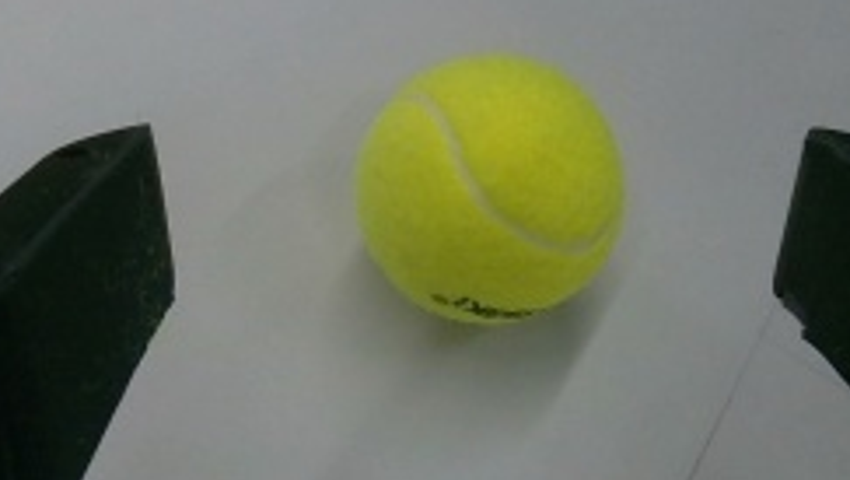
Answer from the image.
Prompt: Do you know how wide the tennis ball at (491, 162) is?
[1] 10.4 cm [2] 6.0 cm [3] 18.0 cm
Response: [2] 6.0 cm

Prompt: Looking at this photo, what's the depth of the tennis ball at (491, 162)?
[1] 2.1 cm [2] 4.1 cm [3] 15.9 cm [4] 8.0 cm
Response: [3] 15.9 cm

